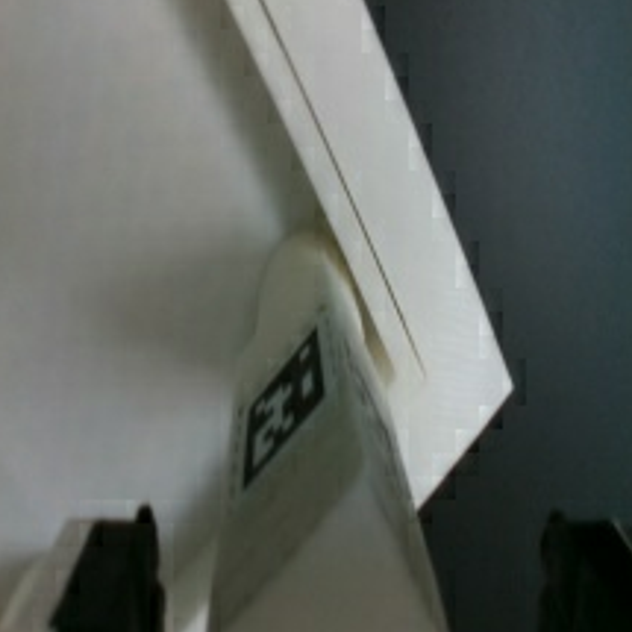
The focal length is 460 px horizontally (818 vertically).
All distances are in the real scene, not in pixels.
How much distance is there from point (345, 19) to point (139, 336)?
93 millimetres

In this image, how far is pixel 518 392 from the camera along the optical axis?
17.9 centimetres

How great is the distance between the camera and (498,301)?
0.17 meters

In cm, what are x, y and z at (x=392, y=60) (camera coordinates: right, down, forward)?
(2.5, -4.7, 15.2)

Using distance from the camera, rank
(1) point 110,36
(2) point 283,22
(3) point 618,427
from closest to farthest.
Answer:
(2) point 283,22, (1) point 110,36, (3) point 618,427

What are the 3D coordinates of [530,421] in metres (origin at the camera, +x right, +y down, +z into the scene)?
(0.084, 0.023, 0.182)

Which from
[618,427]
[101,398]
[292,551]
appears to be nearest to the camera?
[292,551]

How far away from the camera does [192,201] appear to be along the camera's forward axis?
0.15 metres

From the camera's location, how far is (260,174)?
0.15 metres

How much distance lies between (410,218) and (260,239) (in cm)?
5.2

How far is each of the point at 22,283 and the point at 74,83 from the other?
4.3 cm

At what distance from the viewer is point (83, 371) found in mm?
162

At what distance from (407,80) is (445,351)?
0.05 metres

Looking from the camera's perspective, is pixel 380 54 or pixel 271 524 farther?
pixel 380 54

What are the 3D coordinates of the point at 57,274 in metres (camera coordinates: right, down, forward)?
(-0.086, -0.008, 0.155)

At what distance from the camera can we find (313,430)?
0.291 ft

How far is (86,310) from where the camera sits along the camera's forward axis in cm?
15.8

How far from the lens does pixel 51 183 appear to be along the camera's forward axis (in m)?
0.15

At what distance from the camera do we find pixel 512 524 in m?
0.19

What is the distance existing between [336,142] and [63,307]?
99mm

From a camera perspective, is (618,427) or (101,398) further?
(618,427)

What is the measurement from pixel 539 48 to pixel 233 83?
10.2 cm
